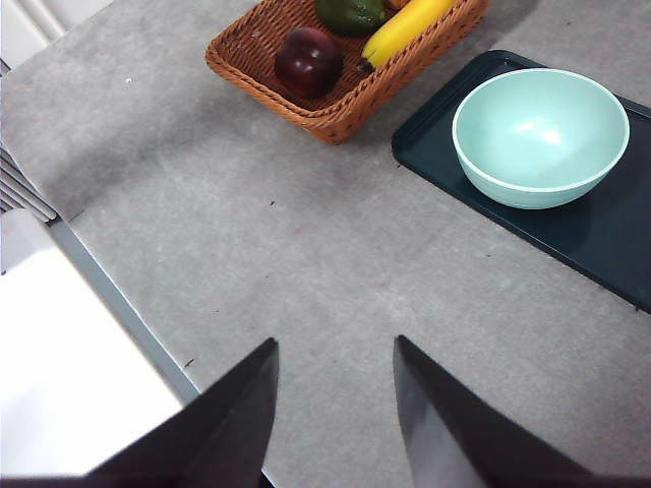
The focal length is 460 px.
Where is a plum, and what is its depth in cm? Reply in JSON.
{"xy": [307, 61], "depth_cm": 43.2}
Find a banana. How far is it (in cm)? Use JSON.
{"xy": [412, 24], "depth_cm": 42.9}
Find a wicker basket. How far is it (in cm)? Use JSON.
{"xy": [336, 107], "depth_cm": 38.1}
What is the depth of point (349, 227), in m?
0.395
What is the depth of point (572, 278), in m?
0.334
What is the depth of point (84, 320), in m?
0.397
